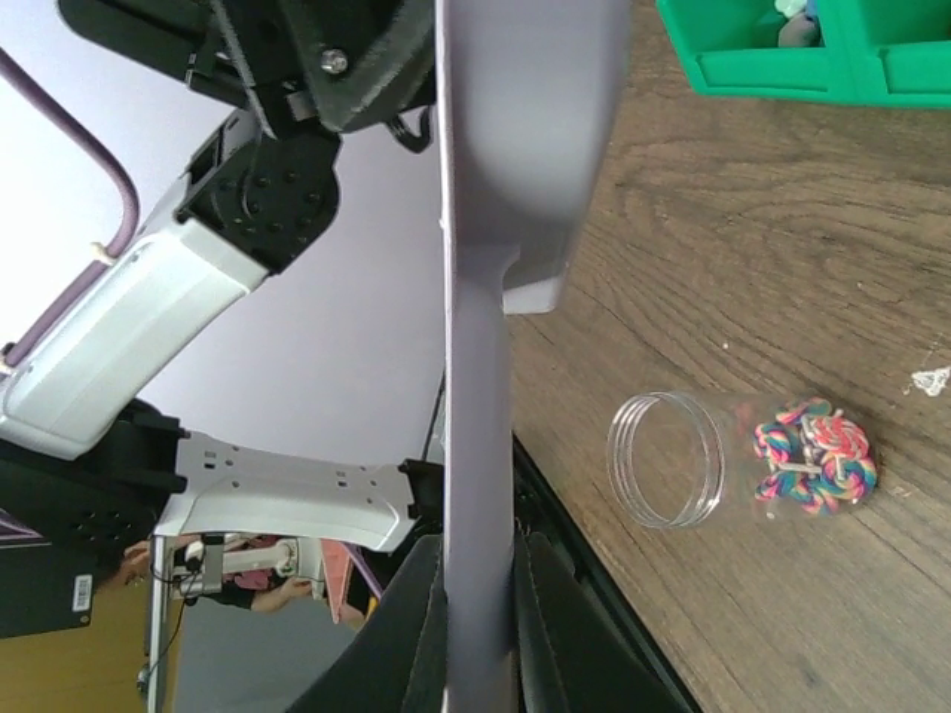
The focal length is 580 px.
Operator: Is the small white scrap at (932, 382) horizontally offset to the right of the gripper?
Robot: yes
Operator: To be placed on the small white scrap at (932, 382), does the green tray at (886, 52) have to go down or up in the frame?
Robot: down
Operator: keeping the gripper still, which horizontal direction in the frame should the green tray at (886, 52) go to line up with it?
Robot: left
